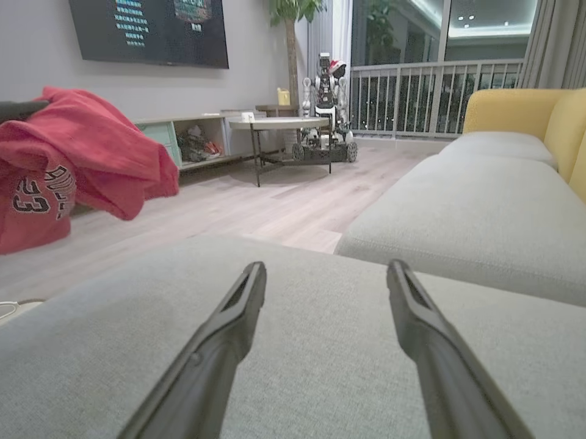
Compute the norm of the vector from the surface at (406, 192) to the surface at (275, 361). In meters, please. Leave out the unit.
0.67
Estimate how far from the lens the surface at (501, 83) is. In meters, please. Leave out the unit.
3.07
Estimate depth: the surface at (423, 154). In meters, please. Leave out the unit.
3.41
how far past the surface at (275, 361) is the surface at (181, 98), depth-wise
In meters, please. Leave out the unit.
2.38
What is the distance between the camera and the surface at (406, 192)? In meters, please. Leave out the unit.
0.81
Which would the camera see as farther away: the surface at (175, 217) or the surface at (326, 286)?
surface at (175, 217)
